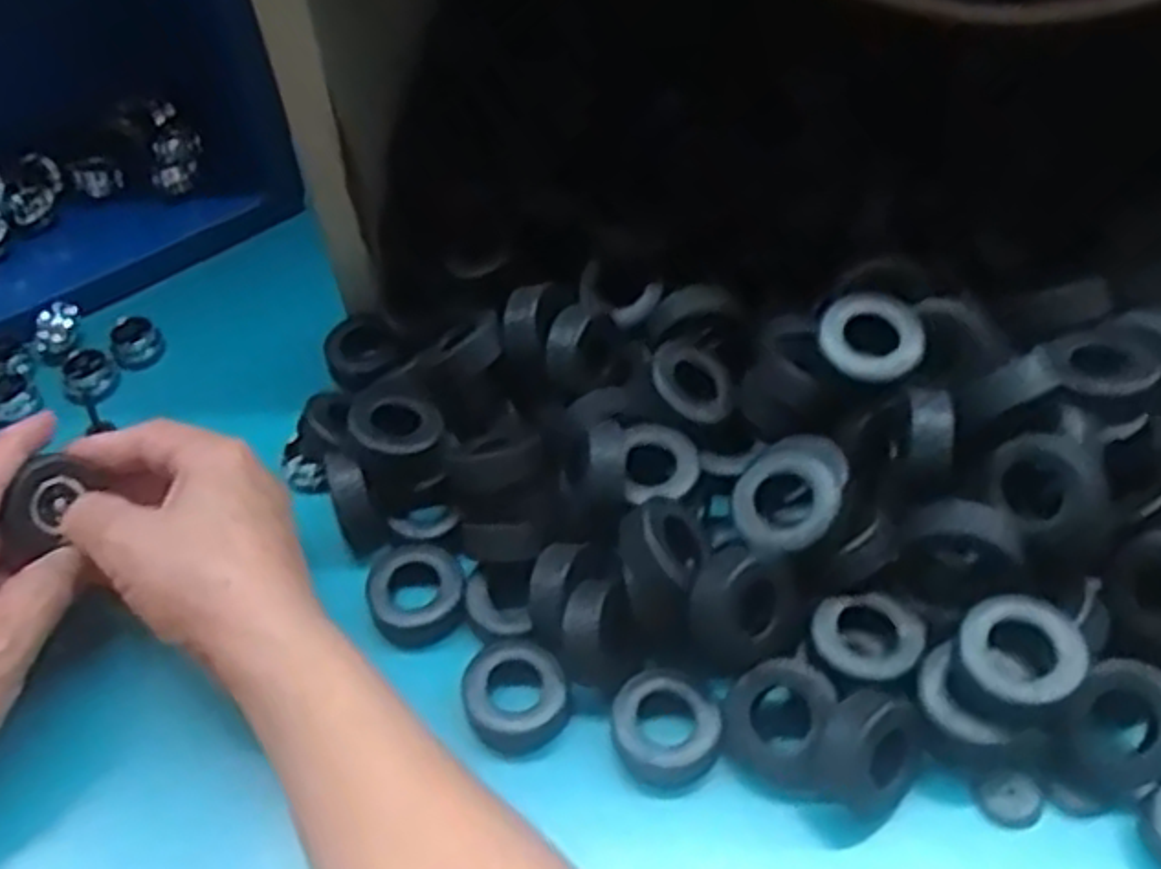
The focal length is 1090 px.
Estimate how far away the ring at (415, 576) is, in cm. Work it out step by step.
Opposite edges: (415, 544), (415, 649)
True size ≈ 4.1 cm
Size in the image = 649 - 544 = 105 px
Depth = focal length · true size / size in the image = 1090 · 4.1 / 105 = 42.6 cm
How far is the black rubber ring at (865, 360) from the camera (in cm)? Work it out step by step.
Opposite edges: (817, 338), (926, 338)
True size ≈ 4.0 cm
Size in the image = 926 - 817 = 109 px
Depth = focal length · true size / size in the image = 1090 · 4.0 / 109 = 40.0 cm
